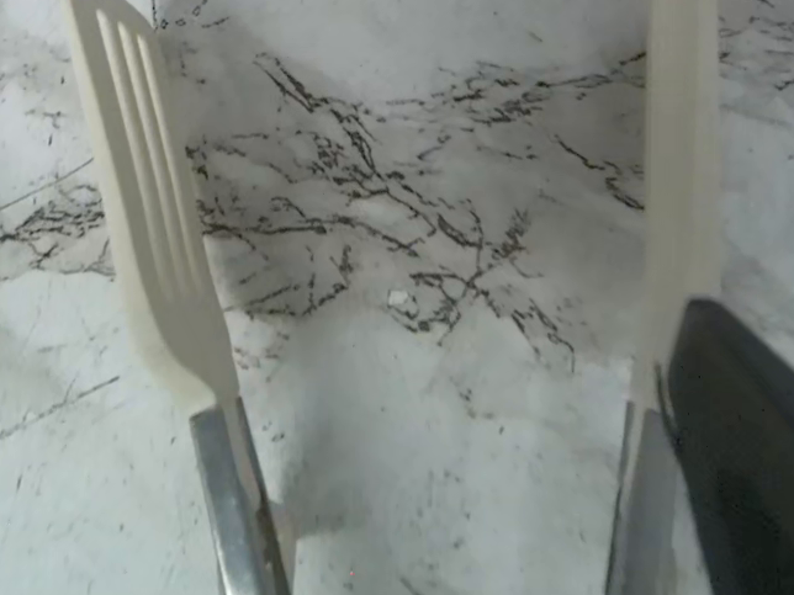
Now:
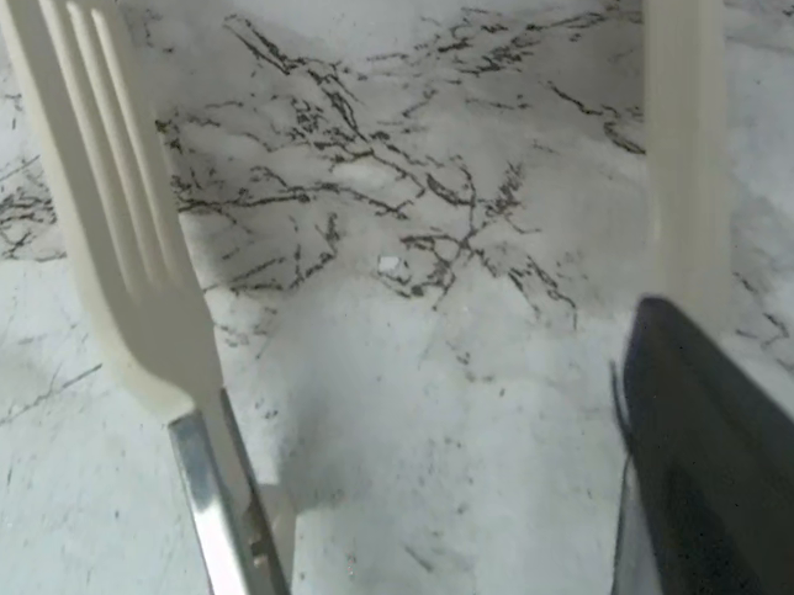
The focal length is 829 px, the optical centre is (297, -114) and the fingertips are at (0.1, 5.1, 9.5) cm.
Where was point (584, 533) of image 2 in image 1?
[575, 574]
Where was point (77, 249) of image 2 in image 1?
[119, 247]
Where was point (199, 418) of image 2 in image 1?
[219, 414]
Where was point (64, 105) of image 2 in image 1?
[115, 112]
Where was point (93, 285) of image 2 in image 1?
[134, 277]
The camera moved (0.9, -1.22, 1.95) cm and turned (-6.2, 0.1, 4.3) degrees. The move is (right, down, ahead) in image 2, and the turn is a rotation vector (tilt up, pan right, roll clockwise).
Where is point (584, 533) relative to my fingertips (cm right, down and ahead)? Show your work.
Match in image 1: (575, 574)
Lens distortion: small
With the camera's turn undone = (575, 574) rotated by (6.2, -0.1, -4.3) degrees = (596, 414)
Parallax in y = 414 − 533 = -119 px
Pixels from centre = 414 − (-114) = 528 px
Depth = (focal length × move down − pixels from centre × move ahead) / parallax = (829 × (-1.22) − 528 × 1.95) / (-119) = (-1011.38 − 1029.6) / (-119) = -2040.98 / (-119) = 17.2 cm
Right of the camera ≈ 5.9 cm
Down from the camera ≈ 12.6 cm
Offset = (right, down, depth) − fingertips = (5.9, 12.6, 17.2) − (0.1, 5.1, 9.5) = (5.8, 7.5, 7.7) cm
Is that point where the fingertips would close? no
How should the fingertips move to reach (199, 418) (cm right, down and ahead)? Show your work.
Match in image 1: (219, 414)
Lens distortion: small
With the camera's turn undone = (219, 414) rotated by (6.2, -0.1, -4.3) degrees = (256, 300)
Parallax in y = 300 − 418 = -118 px
Pixels from centre = 300 − (-114) = 414 px
Depth = (focal length × move down − pixels from centre × move ahead) / parallax = (829 × (-1.22) − 414 × 1.95) / (-118) = (-1011.38 − 807.3) / (-118) = -1818.68 / (-118) = 15.4 cm
Right of the camera ≈ -1.8 cm
Down from the camera ≈ 9.2 cm
Offset = (right, down, depth) − fingertips = (-1.8, 9.2, 15.4) − (0.1, 5.1, 9.5) = (-1.9, 4.1, 5.9) cm
Is that point where the fingertips would close? no
